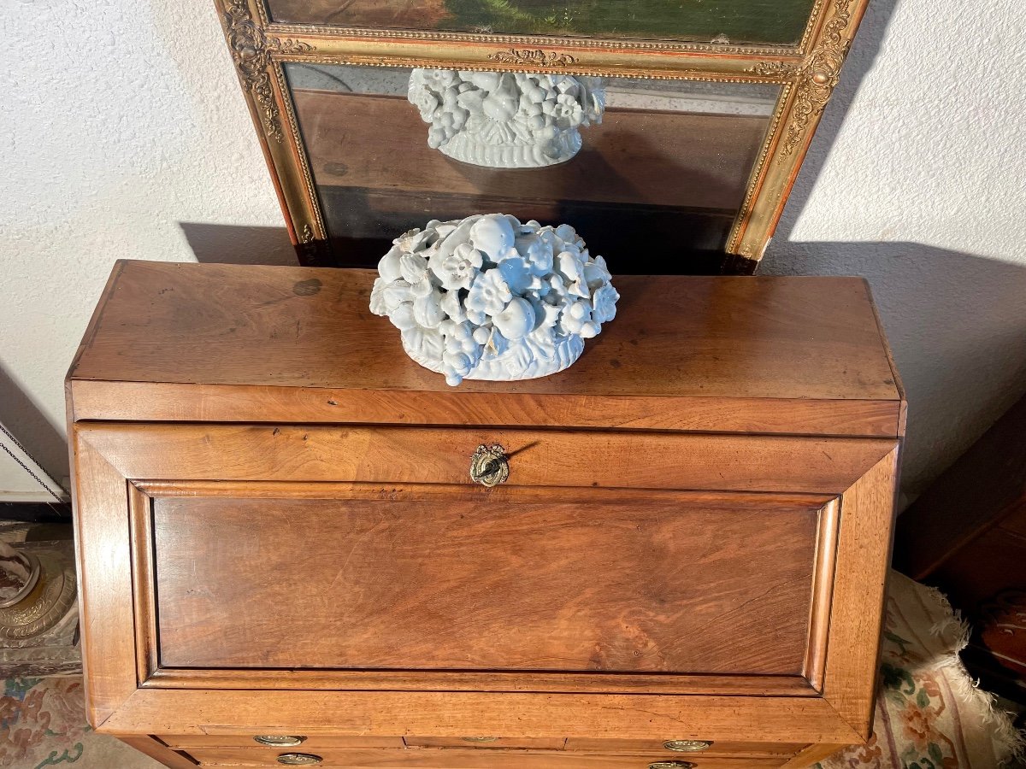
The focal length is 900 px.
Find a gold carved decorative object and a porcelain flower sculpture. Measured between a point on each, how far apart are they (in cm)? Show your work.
Gold carved decorative object: at (533, 57), depth: about 107.0 cm
Porcelain flower sculpture: at (493, 297), depth: about 101.3 cm
Difference in the image plane: about 29.5 cm
Depth difference = 107.0 - 101.3 = 5.7 cm
Straight-line distance = sqrt(difference in the image plane^2 + depth difference^2) = sqrt(29.5^2 + 5.7^2) = 30.0 cm
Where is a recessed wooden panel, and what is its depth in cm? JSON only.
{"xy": [486, 583], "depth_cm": 116.0}
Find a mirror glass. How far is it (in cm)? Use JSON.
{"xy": [532, 158], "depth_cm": 119.4}
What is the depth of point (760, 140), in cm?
115.7
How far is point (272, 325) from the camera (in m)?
1.165
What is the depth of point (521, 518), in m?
1.155
